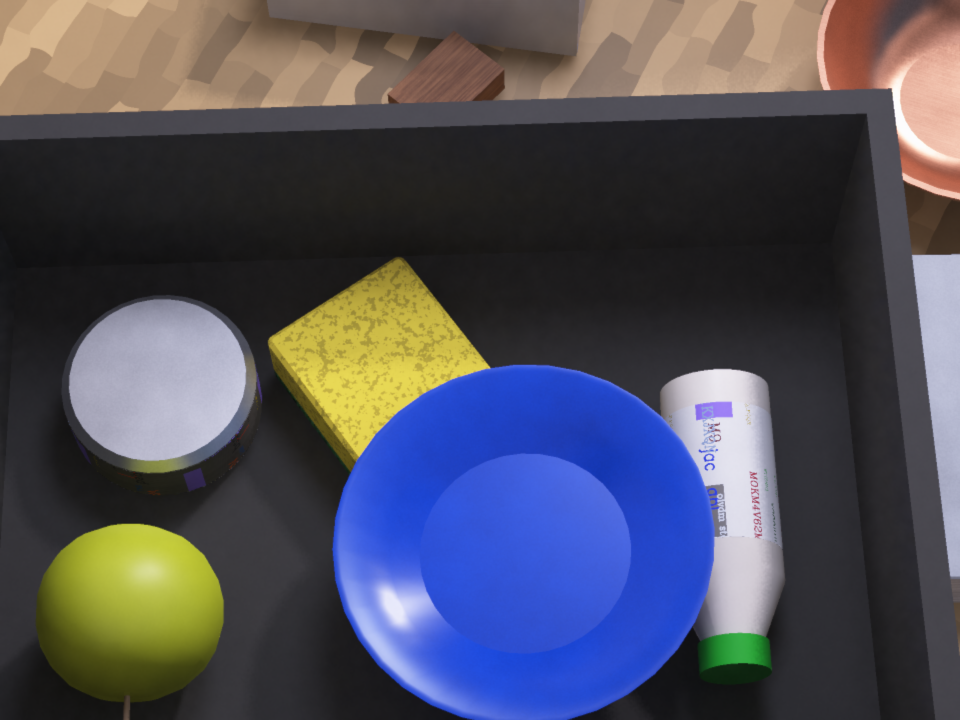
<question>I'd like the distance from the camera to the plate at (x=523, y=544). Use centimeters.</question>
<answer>97.6</answer>
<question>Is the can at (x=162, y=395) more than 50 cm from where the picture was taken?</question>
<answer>yes</answer>
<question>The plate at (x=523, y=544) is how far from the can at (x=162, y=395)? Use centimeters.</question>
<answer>17.2</answer>
